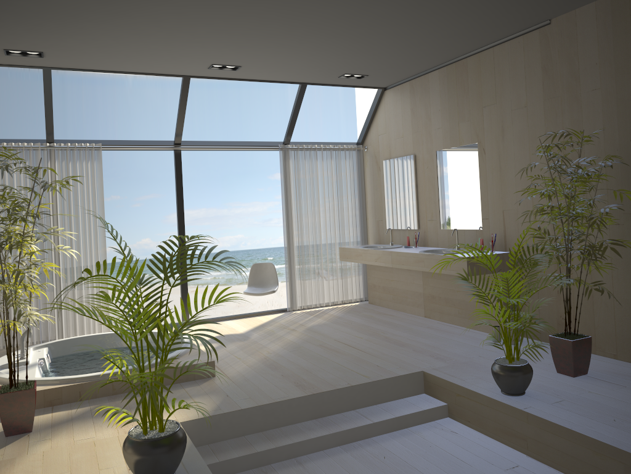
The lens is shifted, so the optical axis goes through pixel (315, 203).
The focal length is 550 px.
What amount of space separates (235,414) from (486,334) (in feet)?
8.97

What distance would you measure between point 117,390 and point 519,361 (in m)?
2.81

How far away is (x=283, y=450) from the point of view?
3.34 meters

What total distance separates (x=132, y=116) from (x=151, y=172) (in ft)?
5.66

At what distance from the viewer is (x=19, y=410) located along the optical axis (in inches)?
129

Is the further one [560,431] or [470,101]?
[470,101]

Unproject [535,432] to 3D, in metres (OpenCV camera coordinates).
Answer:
(1.28, 1.33, 3.18)

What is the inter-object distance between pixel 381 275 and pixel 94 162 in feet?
11.9

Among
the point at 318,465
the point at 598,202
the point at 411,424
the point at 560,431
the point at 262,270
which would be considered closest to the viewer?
the point at 560,431

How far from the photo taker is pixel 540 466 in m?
3.10

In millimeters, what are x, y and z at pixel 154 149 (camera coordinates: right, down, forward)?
(-1838, -623, 6244)

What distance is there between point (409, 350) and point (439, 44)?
282 centimetres

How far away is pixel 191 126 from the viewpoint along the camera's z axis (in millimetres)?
16620

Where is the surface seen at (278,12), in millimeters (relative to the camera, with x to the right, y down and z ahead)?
(-276, -1439, 4105)

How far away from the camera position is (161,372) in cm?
262

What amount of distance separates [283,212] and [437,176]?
1.96 metres

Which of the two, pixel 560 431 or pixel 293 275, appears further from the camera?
pixel 293 275

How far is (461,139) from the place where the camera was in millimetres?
5643

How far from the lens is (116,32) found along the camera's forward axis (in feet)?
14.3

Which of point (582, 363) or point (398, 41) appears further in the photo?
point (398, 41)

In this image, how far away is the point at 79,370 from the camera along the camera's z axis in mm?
4579

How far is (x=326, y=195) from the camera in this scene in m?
7.07

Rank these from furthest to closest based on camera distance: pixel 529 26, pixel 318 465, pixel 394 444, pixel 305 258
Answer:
pixel 305 258 > pixel 529 26 > pixel 394 444 > pixel 318 465
